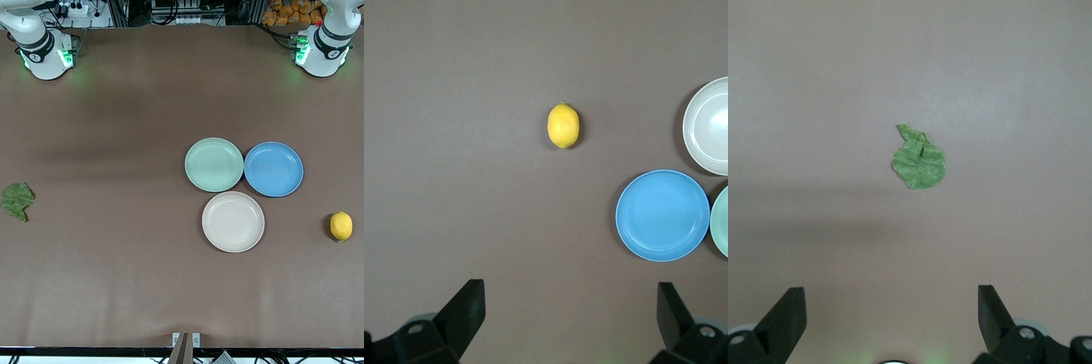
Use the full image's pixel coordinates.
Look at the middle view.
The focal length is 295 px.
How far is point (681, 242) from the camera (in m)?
0.64
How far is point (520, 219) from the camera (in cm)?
65.3
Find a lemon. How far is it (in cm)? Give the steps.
Pixel: (564, 126)
Opposite edges: (563, 102), (563, 148)
Apparent size = 148 − 102 = 46 px
True size ≈ 9.2 cm
Depth = focal length × true size / apparent size = 295 × 9.2 / 46 = 59.0 cm
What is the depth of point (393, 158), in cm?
64.4
